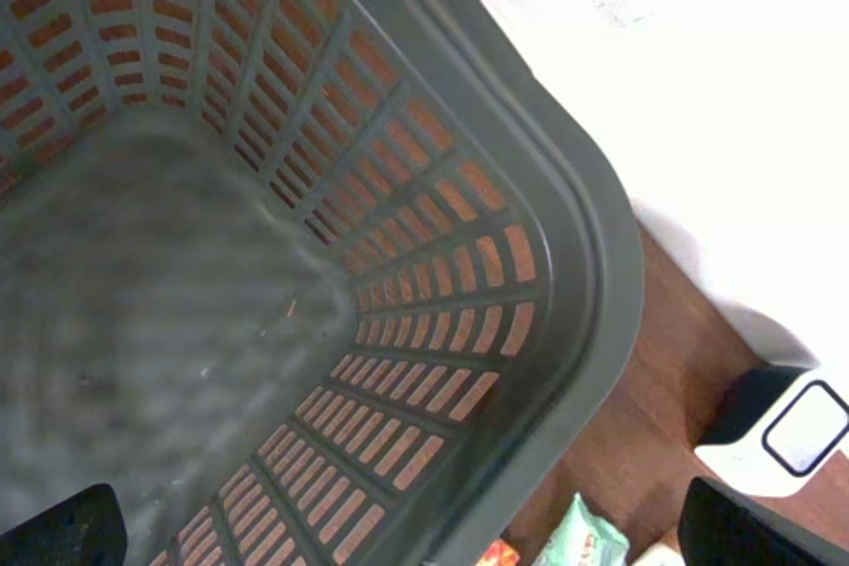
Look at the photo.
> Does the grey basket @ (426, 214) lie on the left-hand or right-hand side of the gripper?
right
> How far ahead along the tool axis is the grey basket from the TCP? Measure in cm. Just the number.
22
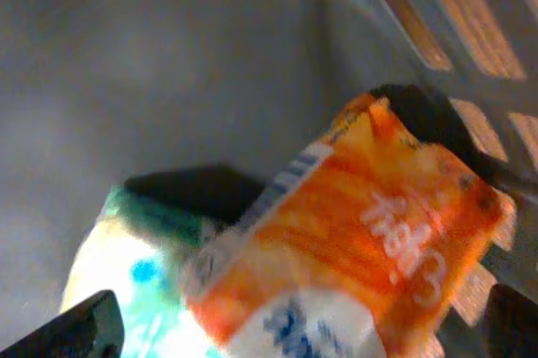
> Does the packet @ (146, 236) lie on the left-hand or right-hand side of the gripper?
left
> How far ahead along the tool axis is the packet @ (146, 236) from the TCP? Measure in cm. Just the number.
4
